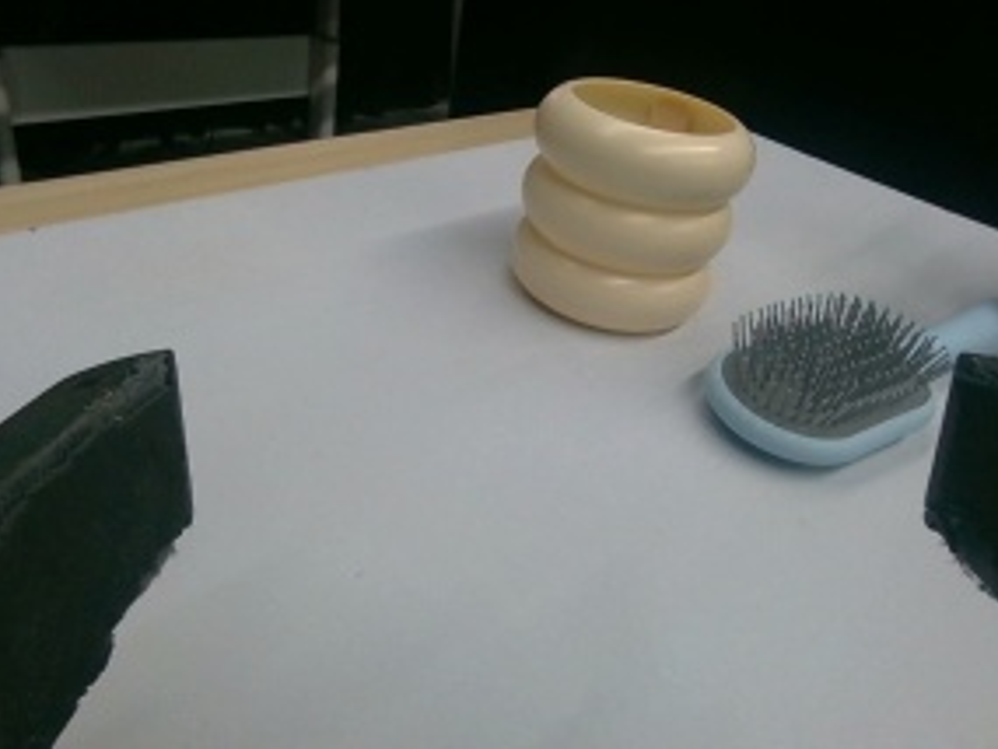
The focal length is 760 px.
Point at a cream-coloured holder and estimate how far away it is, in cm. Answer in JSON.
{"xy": [642, 166], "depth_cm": 31.8}
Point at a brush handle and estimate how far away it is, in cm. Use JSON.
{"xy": [989, 327], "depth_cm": 39.1}
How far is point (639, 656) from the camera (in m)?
0.223
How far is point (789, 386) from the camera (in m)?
0.310
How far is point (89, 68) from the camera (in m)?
1.526
